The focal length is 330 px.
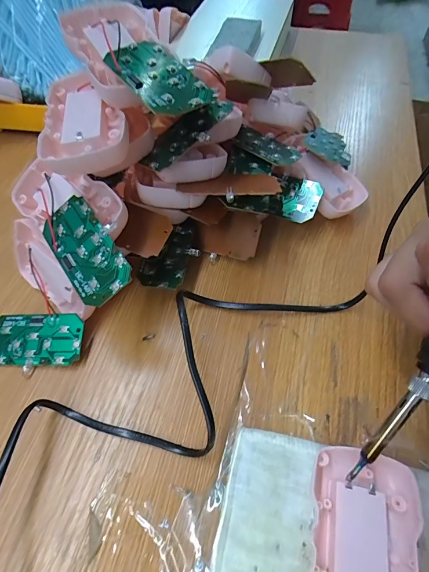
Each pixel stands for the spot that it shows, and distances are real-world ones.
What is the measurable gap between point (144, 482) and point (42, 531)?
5.9 centimetres

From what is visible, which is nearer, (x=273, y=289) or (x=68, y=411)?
(x=68, y=411)

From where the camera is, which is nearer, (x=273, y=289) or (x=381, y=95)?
(x=273, y=289)

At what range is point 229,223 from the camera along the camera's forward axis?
0.279 meters

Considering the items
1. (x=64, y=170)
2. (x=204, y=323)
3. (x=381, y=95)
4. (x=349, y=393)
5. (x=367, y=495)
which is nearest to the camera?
(x=367, y=495)

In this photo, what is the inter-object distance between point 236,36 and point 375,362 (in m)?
0.422

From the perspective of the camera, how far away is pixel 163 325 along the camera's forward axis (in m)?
0.255

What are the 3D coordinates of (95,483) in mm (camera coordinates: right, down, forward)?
(-72, 119, 198)

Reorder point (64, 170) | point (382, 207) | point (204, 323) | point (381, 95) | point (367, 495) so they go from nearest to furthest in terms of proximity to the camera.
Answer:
1. point (367, 495)
2. point (64, 170)
3. point (204, 323)
4. point (382, 207)
5. point (381, 95)

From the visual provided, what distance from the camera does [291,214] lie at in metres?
0.287

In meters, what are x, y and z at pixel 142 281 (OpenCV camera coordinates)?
(-0.056, -0.003, 0.258)

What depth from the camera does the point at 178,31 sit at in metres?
0.456

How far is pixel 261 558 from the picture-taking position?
17.2 centimetres

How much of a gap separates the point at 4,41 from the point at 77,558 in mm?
517

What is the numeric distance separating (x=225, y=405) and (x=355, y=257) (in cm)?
17.1

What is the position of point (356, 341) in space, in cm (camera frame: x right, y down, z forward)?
(10.5, 4.1, 24.2)

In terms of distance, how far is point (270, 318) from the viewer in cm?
26.0

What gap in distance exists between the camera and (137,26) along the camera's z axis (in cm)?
22.7

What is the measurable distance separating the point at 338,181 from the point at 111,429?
0.279 meters

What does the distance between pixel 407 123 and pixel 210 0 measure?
0.373 m

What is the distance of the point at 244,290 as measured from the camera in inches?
10.68

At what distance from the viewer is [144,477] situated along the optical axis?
0.652ft

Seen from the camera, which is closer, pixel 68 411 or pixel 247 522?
pixel 247 522
